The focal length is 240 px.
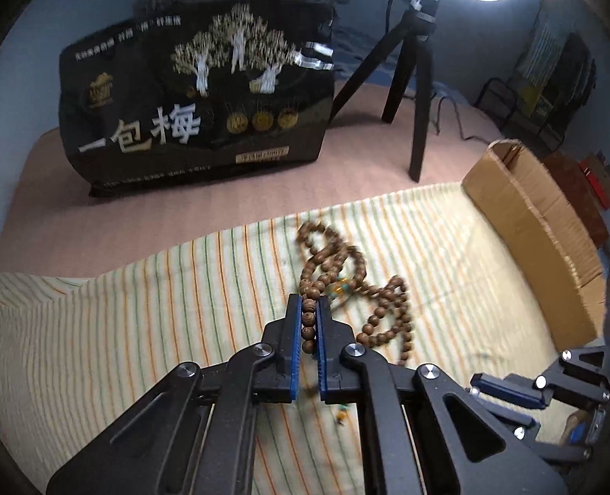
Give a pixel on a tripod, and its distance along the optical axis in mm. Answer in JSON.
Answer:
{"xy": [418, 83], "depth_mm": 173}

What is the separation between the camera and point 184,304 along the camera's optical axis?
0.139m

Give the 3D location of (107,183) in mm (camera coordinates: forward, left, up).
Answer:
(162, 180, 56)

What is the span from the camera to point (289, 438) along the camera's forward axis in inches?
4.24

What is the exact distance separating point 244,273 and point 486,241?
0.758 feet

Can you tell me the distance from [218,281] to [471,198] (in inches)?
10.61

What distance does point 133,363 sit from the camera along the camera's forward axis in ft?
0.369

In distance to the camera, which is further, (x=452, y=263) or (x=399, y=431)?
(x=452, y=263)

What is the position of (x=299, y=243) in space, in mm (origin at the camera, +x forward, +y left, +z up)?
(172, 4, 3)

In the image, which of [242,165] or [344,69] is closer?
[242,165]

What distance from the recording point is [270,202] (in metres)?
0.193

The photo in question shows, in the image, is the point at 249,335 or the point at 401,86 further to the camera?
the point at 401,86

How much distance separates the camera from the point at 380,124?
0.288 meters

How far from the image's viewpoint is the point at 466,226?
20.5cm

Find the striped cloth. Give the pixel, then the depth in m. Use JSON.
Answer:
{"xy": [148, 307], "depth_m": 0.133}

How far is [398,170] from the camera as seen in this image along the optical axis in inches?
9.44

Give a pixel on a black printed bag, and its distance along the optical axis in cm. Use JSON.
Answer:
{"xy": [195, 94], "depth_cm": 13.9}

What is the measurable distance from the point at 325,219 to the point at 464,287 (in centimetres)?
13.1

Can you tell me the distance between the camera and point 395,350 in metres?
0.141

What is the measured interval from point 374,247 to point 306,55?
162 millimetres
